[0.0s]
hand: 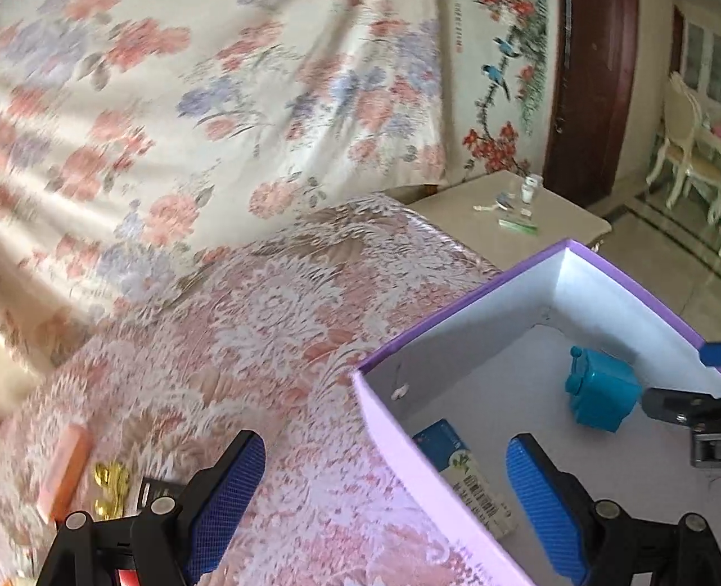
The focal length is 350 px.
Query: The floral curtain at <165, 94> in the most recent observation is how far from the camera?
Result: 0.491 metres
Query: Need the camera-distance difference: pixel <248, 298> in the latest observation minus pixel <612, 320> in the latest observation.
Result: 0.188 metres
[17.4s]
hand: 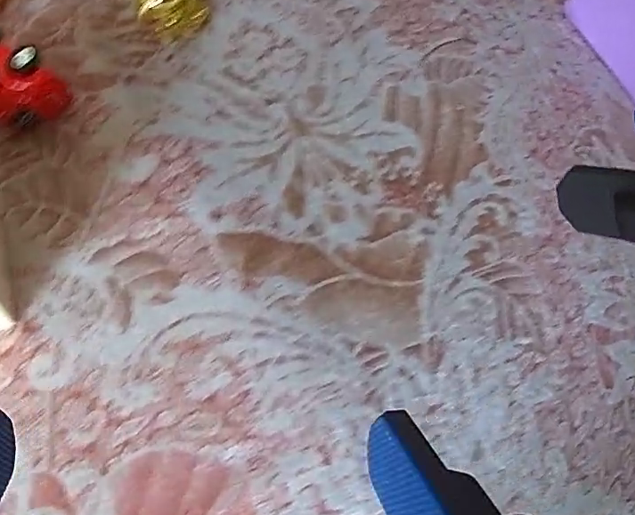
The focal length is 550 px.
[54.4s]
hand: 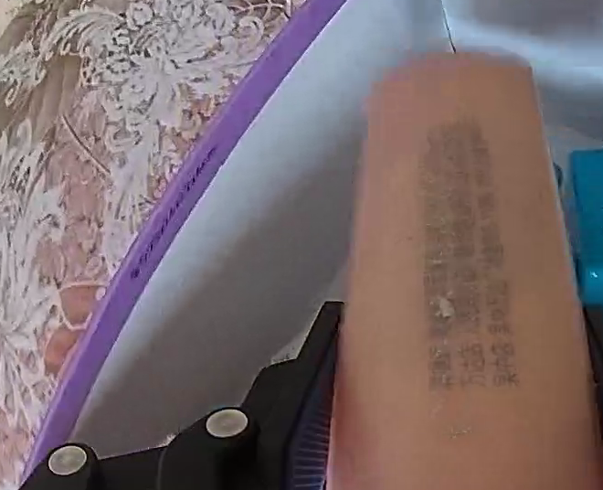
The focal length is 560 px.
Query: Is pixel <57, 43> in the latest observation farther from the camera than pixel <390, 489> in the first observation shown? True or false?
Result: True
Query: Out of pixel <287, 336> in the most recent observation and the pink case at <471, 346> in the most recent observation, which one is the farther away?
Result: Pixel <287, 336> in the most recent observation
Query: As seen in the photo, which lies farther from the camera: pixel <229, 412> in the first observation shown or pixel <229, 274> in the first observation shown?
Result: Pixel <229, 274> in the first observation shown
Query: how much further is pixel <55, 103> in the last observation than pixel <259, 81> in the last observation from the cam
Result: 0.211 metres
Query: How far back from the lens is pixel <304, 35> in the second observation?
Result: 0.282 metres
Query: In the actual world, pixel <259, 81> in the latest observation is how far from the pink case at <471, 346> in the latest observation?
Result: 0.095 metres
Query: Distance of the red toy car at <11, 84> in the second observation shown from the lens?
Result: 0.197 metres
